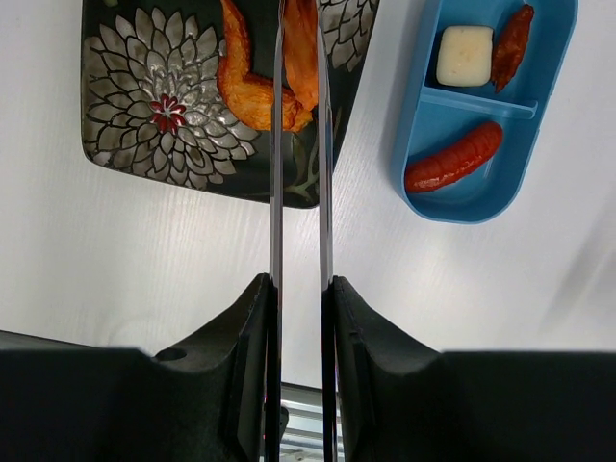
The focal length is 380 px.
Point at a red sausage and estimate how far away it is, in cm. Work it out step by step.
Location: (439, 170)
Opposite edges: (406, 189), (502, 134)
Size in the image = sqrt((502 - 406)**2 + (189 - 134)**2) = 111 px
True size ~ 8.9 cm
Distance from the camera = focal length * true size / size in the image = 380 * 8.9 / 111 = 30.5 cm
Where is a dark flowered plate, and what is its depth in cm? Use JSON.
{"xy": [157, 120], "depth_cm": 29.1}
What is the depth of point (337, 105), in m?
0.290
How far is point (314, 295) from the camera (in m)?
0.372
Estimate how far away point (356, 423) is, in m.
0.078
